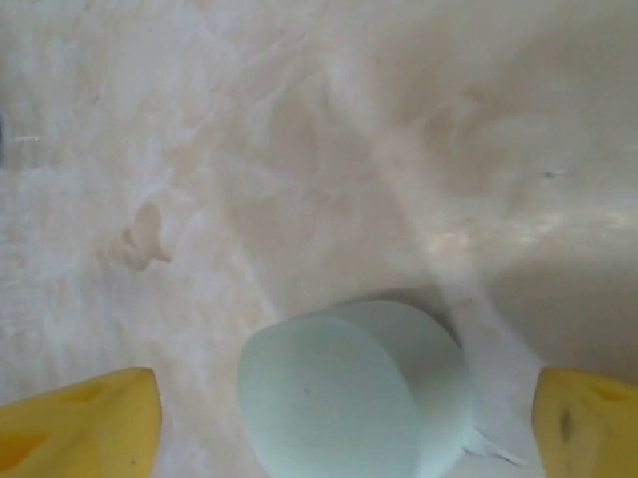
Which one, up or down in the camera frame, makes the tool point straight at the case at 333,398? Down
